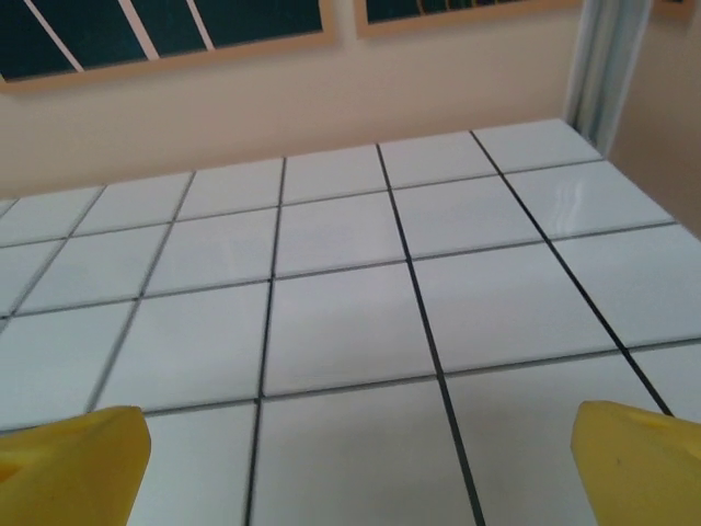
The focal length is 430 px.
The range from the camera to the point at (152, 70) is 415 millimetres.
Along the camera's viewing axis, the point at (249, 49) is 412 millimetres out.
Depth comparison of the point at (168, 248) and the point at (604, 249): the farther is the point at (168, 248).
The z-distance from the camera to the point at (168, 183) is 451 millimetres.
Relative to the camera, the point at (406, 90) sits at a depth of 448 millimetres.
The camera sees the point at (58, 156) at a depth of 461 millimetres.
